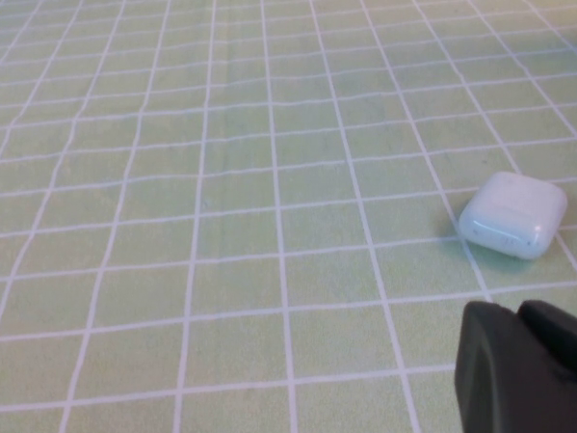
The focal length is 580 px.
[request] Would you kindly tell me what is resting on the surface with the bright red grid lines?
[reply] The grid lines are actually pale rather than bright red, and a small whitish object with rounded corners is resting there.
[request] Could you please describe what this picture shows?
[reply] A small, pale, rounded-square object rests on a greenish surface with a grid of light lines, with part of a dark gripper at the lower right.
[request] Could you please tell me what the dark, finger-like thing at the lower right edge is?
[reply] It appears to be part of the robot's or hand-held gripper.
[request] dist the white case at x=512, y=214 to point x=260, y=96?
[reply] A string stretched from the white case at x=512, y=214 to point x=260, y=96 would measure 221 millimeters.
